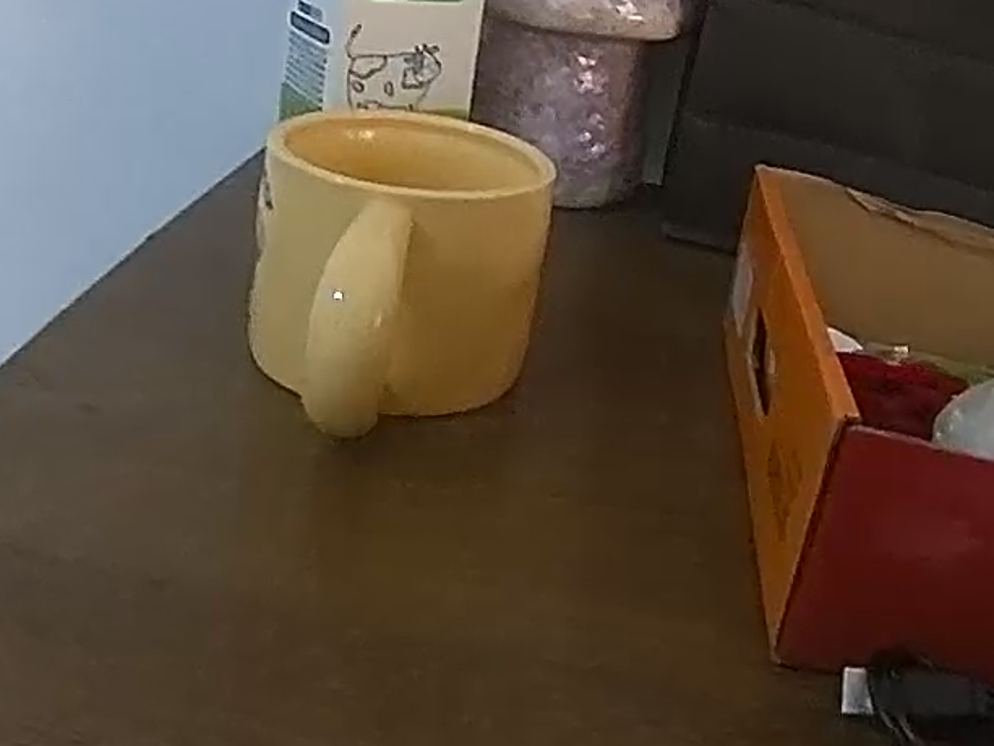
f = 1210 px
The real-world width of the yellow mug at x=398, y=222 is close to 3.6 in.
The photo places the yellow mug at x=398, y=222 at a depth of 13.4 in.
